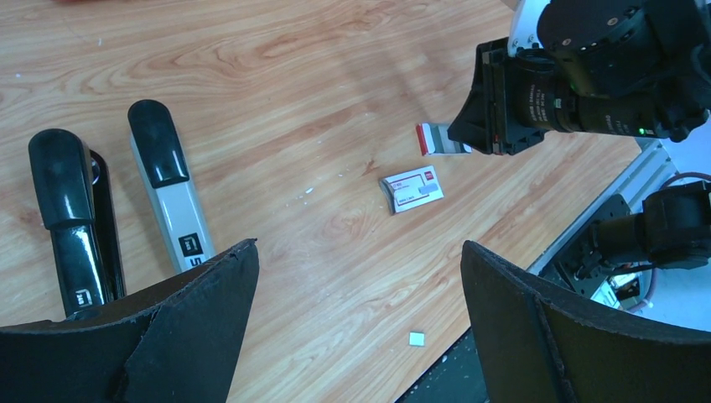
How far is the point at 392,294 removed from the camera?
36.2 centimetres

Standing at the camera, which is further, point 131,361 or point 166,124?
point 166,124

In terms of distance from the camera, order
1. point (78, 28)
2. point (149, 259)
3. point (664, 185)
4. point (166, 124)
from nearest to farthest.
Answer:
point (166, 124), point (149, 259), point (78, 28), point (664, 185)

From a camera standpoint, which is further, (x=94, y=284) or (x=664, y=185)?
(x=664, y=185)

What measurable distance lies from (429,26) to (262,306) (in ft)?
1.347

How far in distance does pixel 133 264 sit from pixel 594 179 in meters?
0.606

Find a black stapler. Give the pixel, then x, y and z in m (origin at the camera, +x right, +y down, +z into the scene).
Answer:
[71,227], at (-0.183, 0.014, 0.225)

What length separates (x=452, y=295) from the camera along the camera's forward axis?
1.284 feet

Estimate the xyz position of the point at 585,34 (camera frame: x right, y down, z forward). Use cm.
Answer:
(11.9, -9.0, 19.0)

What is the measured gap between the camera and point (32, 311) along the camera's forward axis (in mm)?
246

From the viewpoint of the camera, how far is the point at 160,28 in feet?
1.089

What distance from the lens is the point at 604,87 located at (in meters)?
0.212

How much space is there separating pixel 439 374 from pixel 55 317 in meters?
0.324

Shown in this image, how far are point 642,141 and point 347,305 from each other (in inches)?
26.01

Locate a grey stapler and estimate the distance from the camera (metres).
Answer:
(172, 197), 0.257 metres

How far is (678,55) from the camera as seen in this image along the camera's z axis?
0.195m

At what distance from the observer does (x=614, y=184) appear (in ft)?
1.873

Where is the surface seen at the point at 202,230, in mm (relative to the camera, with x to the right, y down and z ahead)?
(-118, 19, 266)

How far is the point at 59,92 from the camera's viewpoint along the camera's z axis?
28.5 centimetres
